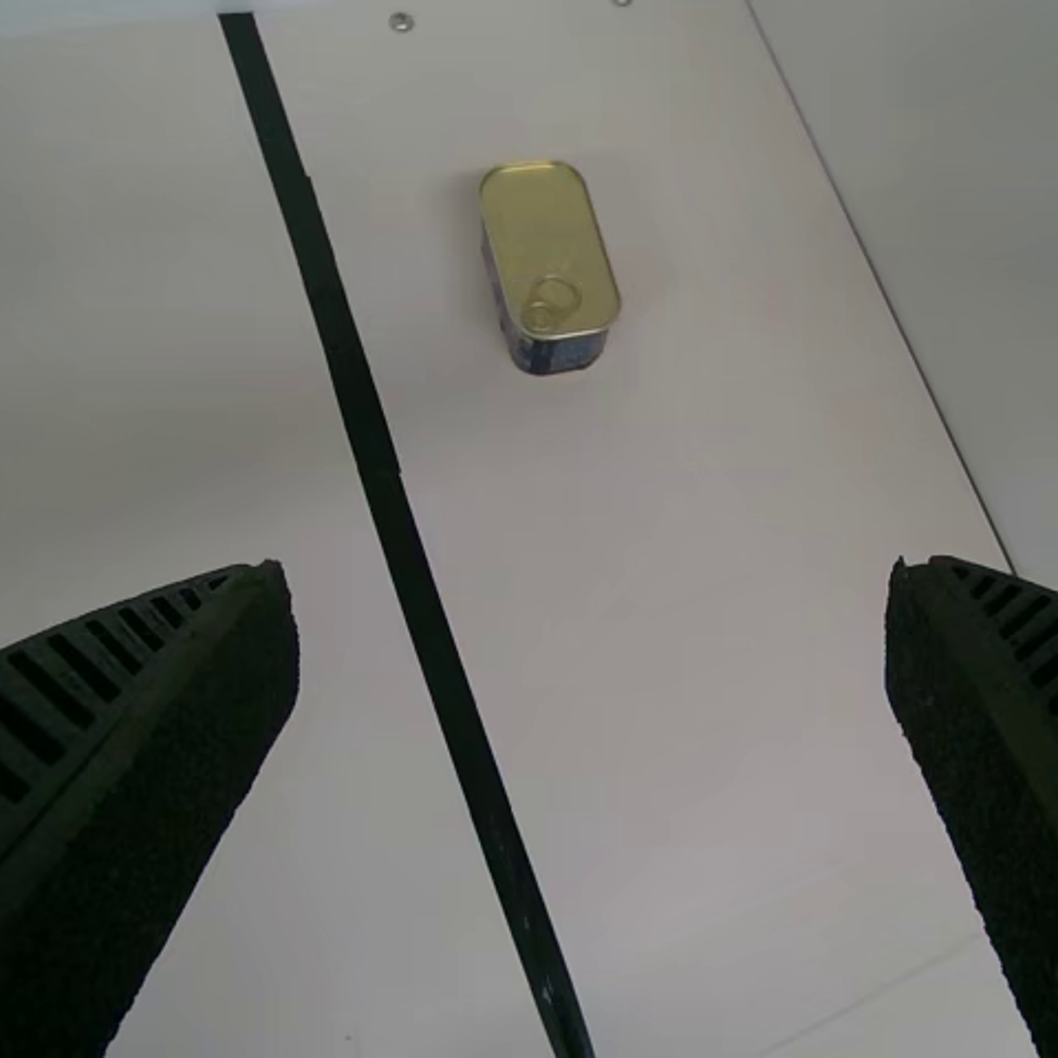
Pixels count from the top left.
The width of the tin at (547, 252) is 59 millimeters.
